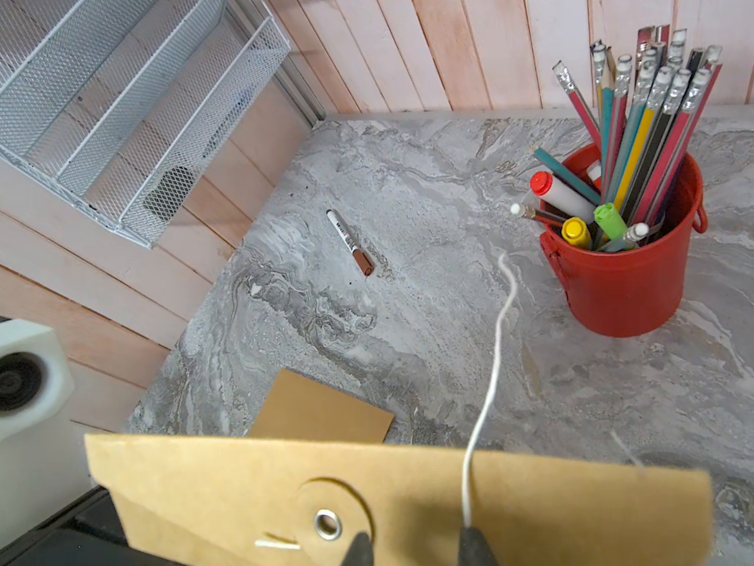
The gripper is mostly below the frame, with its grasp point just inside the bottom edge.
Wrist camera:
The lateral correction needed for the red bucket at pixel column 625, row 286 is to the right.
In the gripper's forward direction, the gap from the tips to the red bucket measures 20.6 cm.
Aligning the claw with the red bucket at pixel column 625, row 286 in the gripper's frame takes 14.0 cm to the right and 2.4 cm down.
